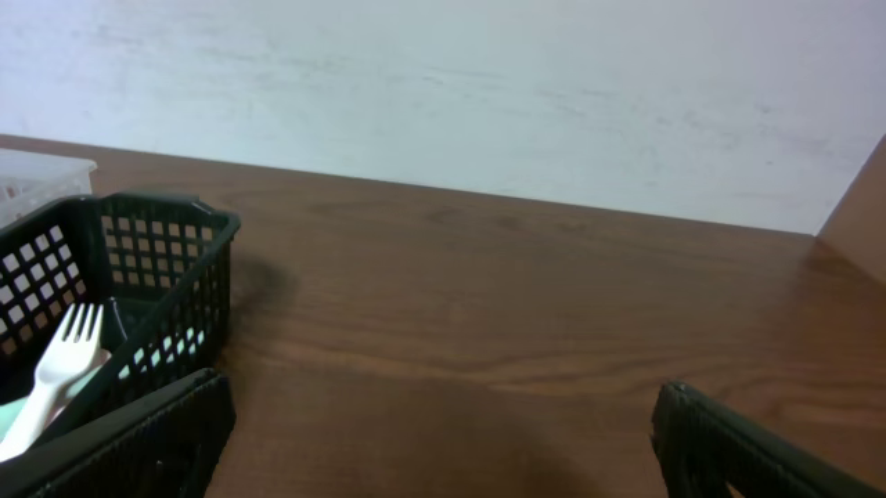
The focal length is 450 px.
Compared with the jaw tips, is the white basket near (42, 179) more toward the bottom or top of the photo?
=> top
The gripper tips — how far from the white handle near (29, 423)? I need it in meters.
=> 0.259 meters
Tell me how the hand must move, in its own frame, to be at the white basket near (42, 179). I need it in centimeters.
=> left by 31.8 centimeters, then down by 2.7 centimeters, then forward by 27.1 centimeters
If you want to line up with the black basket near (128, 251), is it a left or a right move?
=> left
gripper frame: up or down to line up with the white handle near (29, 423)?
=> down
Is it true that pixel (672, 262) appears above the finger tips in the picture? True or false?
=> true
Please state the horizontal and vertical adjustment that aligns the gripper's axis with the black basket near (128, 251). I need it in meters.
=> left by 0.233 meters, then down by 0.069 meters
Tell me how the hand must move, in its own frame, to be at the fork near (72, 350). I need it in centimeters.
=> left by 22.3 centimeters, then down by 9.8 centimeters, then forward by 14.6 centimeters
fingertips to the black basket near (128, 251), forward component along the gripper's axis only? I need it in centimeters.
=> 22.7 centimeters
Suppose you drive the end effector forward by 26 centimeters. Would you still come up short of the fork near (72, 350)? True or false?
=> false
